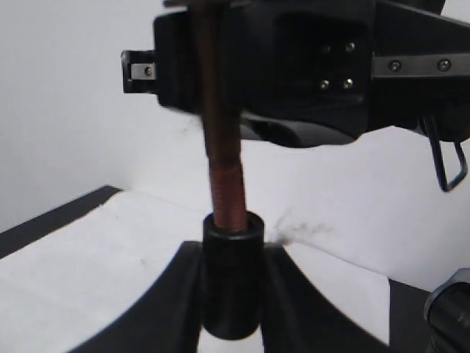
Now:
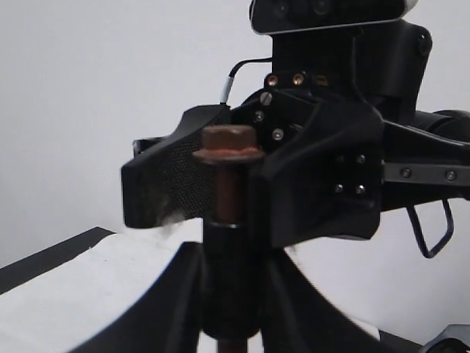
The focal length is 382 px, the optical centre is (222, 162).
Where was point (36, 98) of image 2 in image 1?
[35, 54]
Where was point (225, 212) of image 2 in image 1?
moved
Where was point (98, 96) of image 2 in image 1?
[99, 50]
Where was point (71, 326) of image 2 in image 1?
[85, 279]
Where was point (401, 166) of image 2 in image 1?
moved
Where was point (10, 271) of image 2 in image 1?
[23, 229]
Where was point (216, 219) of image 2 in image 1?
moved
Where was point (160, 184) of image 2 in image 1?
moved
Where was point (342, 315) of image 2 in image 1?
on the gripper
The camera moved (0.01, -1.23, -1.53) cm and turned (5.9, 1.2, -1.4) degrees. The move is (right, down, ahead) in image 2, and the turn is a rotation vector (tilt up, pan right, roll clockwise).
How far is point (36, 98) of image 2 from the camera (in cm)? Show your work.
Same point in image 1: (35, 54)
Lens distortion: small
With the camera's turn undone = (35, 54) rotated by (-5.9, -1.2, 1.4) degrees = (32, 90)
Disparity in y = 90 − 98 = -8 px, too small to triangulate
Estimated depth ≈ 83.2 cm
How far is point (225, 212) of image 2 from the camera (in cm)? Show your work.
Same point in image 1: it moved, so can't triangulate
Estimated depth ≈ 10.5 cm
